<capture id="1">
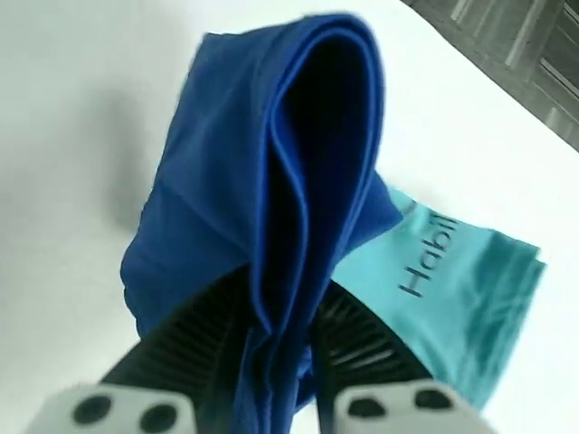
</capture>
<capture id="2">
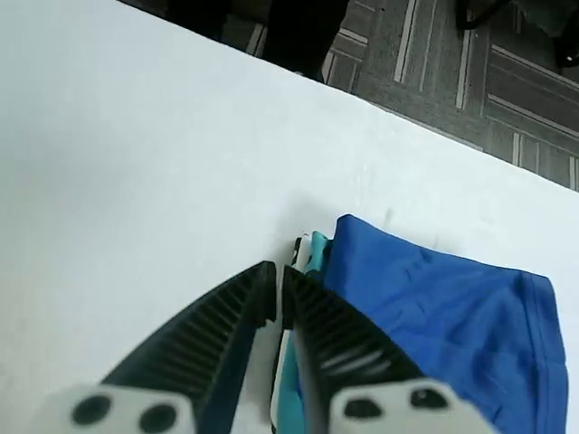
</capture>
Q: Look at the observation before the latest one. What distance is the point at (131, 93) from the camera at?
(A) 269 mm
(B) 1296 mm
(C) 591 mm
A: A
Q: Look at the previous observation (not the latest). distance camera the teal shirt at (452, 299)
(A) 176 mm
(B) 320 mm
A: B
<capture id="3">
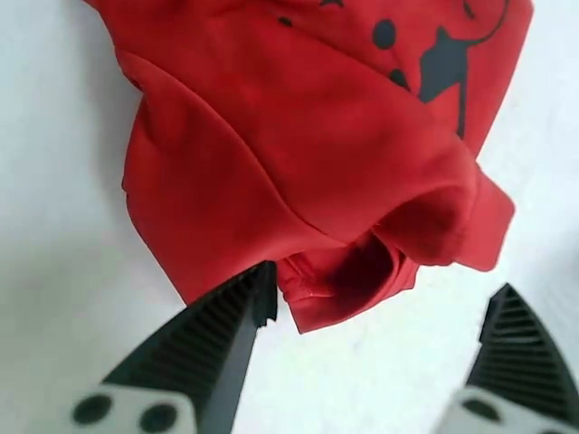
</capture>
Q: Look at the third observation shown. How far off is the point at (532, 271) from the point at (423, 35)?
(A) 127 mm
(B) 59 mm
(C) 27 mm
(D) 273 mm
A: A
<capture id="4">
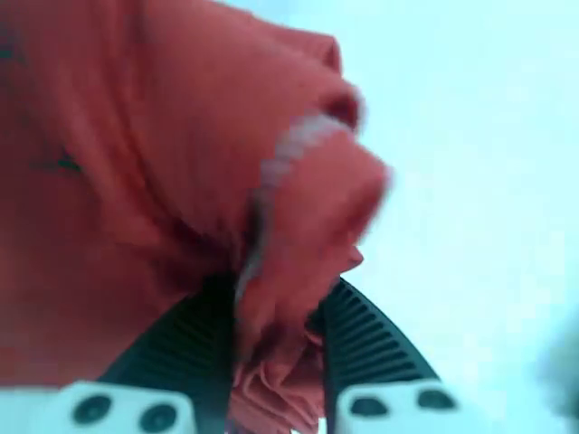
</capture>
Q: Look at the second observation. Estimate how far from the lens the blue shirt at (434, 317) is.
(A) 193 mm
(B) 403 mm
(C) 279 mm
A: C
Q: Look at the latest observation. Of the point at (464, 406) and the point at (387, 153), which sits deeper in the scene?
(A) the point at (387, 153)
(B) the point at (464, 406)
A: A
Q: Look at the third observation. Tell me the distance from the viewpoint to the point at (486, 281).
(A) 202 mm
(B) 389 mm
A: A
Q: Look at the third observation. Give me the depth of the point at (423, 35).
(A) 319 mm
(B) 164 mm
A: B
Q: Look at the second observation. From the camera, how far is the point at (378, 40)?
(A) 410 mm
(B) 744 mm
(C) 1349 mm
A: C
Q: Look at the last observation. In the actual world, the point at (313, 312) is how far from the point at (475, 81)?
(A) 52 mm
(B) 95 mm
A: B
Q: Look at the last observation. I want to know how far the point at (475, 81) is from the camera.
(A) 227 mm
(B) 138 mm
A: B
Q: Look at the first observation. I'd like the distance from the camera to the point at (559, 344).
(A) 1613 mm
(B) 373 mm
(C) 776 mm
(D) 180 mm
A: B
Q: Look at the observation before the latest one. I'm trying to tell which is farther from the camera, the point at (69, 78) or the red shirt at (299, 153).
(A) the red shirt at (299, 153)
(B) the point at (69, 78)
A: B
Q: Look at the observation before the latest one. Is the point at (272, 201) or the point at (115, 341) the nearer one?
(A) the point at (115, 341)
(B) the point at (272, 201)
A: B
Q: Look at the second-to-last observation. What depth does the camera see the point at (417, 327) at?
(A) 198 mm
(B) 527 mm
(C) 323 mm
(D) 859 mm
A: A
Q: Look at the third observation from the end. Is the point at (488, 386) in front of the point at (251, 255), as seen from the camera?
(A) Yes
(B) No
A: A
